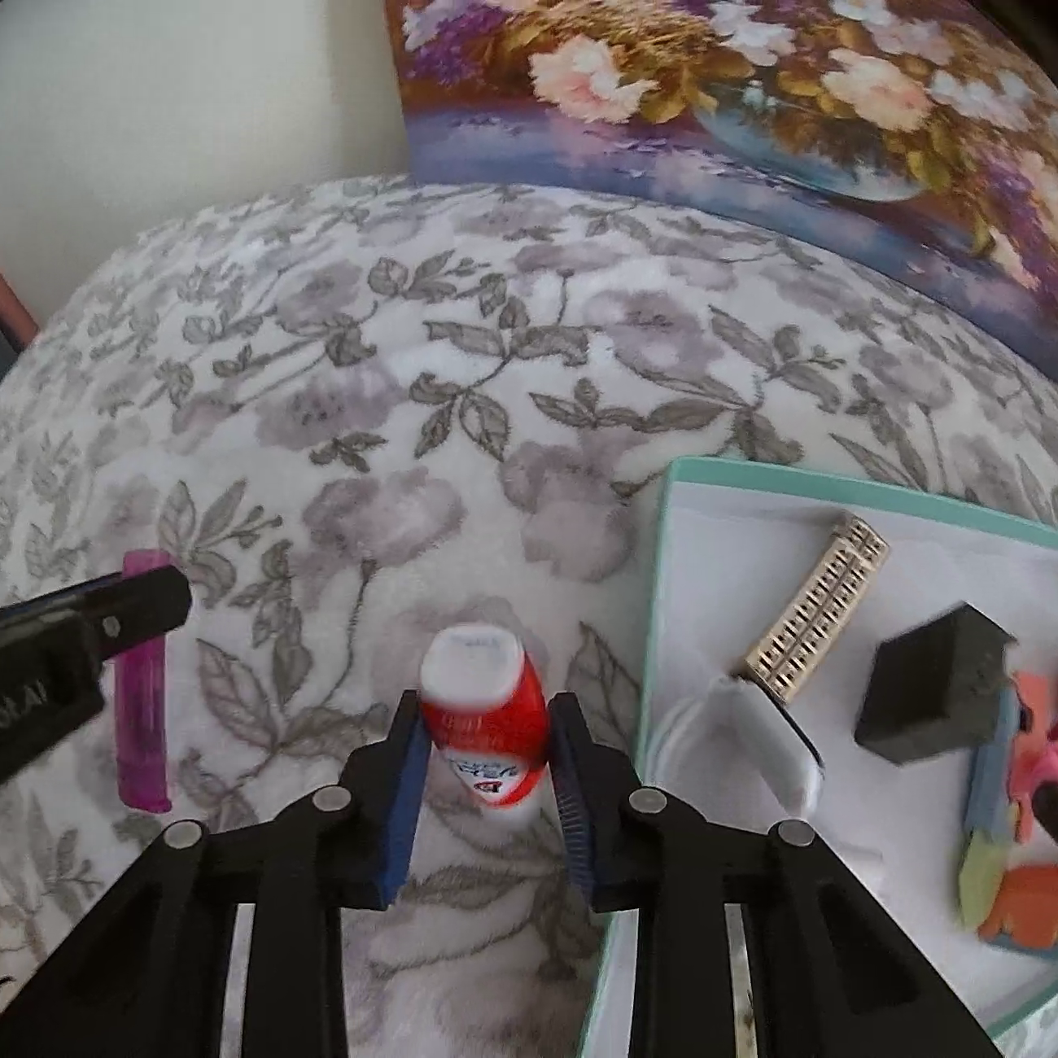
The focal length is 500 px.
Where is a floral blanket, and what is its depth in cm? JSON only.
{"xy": [390, 413], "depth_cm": 22.1}
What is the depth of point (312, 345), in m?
0.253
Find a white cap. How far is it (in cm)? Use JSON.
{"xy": [471, 670], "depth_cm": 9.5}
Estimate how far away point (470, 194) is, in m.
0.309
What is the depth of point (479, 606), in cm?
17.9
